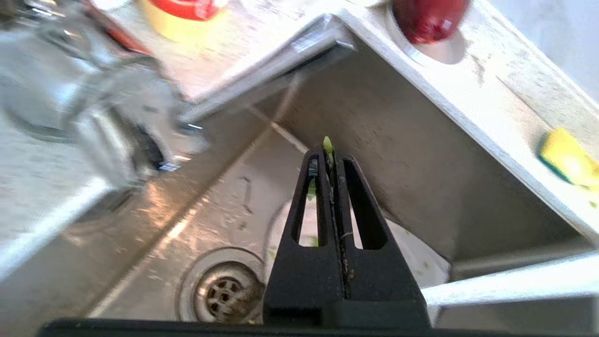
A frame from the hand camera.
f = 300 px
If you measured from the camera, would the surface at [566, 200] or the surface at [74, 162] be closer?
A. the surface at [74, 162]
B. the surface at [566, 200]
A. the surface at [74, 162]
If you measured from the camera, would the surface at [583, 219] or the surface at [145, 135] be closer?
A. the surface at [583, 219]
B. the surface at [145, 135]
B. the surface at [145, 135]
If you measured from the camera, would the surface at [233, 248] or the surface at [75, 153] be closer?
A. the surface at [233, 248]
B. the surface at [75, 153]
B. the surface at [75, 153]
How far are the surface at [145, 135] and the surface at [583, 219] from each other?
A. 42 centimetres
B. 69 centimetres
C. 26 centimetres
A. 42 centimetres
From this vantage point, how far off is the surface at [55, 186]?
A. 31 centimetres
B. 16 centimetres
B. 16 centimetres
